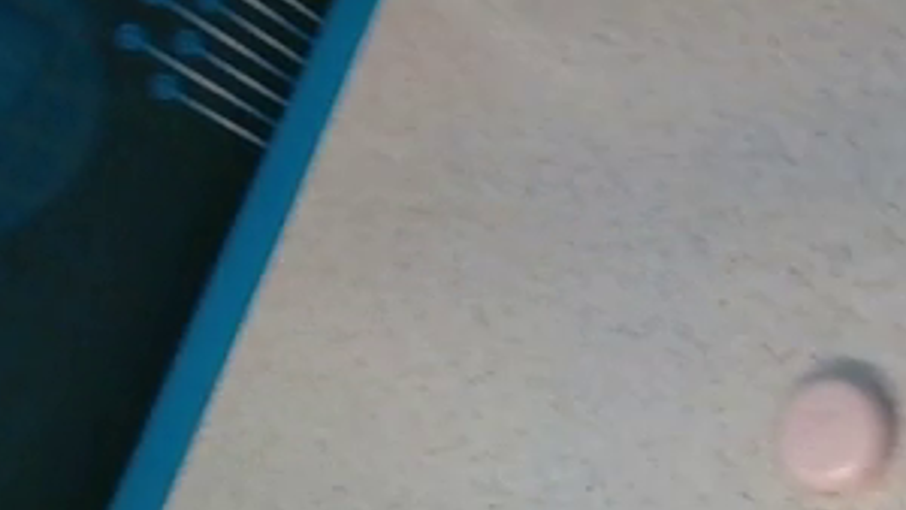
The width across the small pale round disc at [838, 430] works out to 5 centimeters.
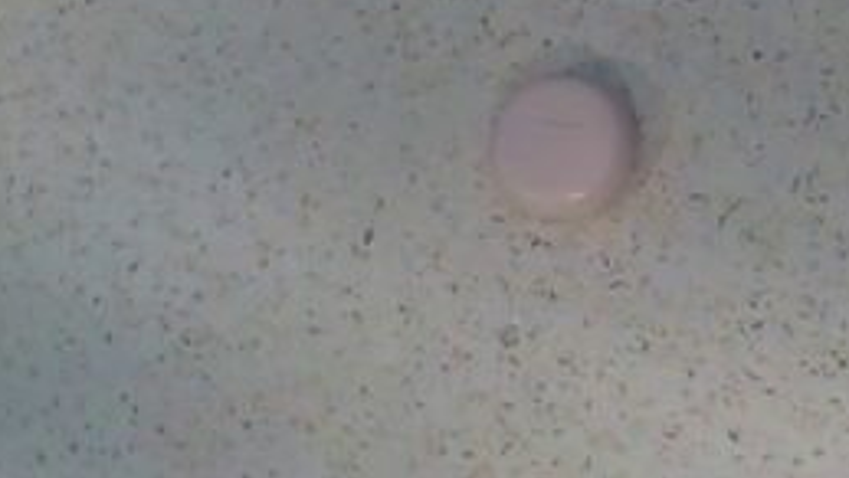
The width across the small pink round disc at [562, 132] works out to 5 centimeters.
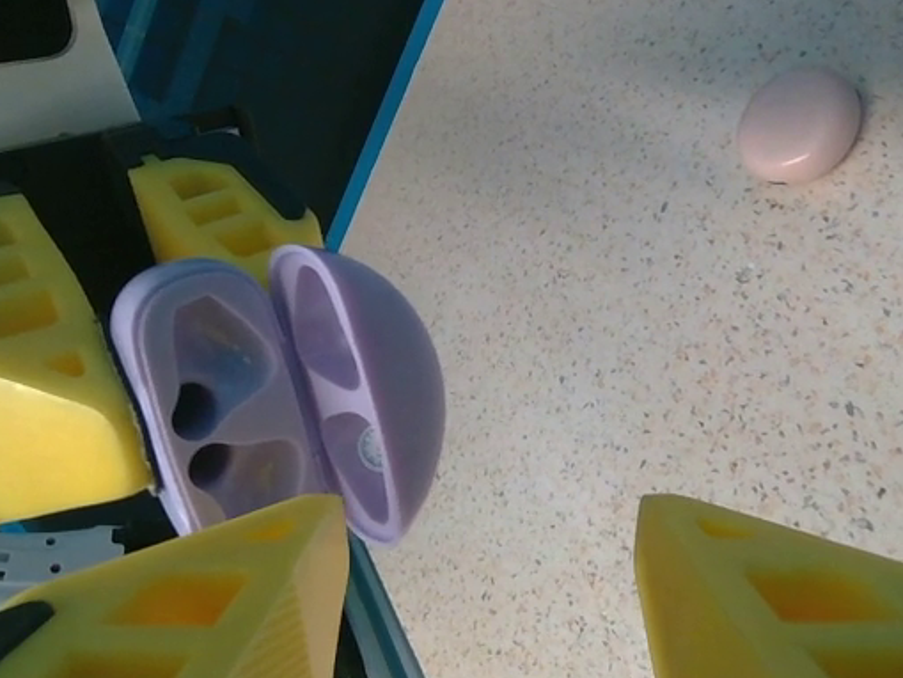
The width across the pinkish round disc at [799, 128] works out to 5 centimeters.
